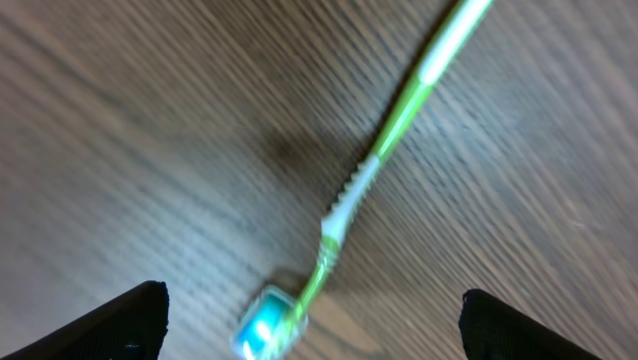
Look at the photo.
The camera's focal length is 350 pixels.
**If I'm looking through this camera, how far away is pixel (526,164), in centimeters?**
about 14.0 centimeters

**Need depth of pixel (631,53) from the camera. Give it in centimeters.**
about 12.9 centimeters

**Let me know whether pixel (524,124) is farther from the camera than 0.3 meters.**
no

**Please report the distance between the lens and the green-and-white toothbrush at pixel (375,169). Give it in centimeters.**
about 13.6 centimeters

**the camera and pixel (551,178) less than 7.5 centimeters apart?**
no

